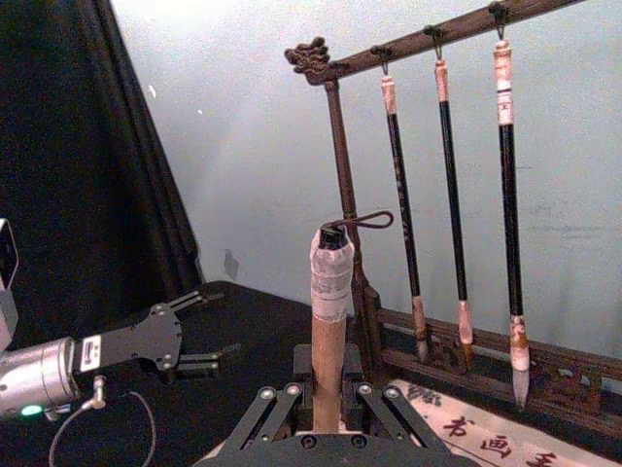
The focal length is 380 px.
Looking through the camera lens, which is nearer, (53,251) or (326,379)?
(326,379)

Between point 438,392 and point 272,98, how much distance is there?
46.0 centimetres

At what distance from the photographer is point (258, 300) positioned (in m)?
0.749

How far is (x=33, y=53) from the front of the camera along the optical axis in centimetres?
78.0

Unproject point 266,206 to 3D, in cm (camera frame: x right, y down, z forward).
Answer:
(-7.5, -4.8, 68.6)

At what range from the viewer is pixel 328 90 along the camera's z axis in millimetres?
339

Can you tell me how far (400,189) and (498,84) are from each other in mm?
102

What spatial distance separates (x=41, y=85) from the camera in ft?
2.592

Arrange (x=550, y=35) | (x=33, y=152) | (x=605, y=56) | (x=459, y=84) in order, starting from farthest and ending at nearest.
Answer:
(x=33, y=152), (x=459, y=84), (x=550, y=35), (x=605, y=56)

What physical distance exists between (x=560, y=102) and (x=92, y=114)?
2.905ft

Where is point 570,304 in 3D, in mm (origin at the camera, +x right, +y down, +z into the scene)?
(255, 69, 370)

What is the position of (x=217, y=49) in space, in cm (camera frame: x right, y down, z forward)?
(-15.5, -31.2, 64.3)

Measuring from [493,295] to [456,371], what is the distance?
0.128 meters

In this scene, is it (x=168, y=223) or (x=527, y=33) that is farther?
(x=168, y=223)

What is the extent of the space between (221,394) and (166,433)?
74 millimetres

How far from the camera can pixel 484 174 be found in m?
0.390

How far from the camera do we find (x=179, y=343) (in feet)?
1.191

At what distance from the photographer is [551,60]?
319 mm

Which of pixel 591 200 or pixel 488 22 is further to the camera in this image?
pixel 591 200

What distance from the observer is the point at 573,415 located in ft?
0.904

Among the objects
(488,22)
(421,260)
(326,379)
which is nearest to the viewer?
(326,379)

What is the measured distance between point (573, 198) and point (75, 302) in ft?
3.051

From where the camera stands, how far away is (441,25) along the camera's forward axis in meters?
0.257
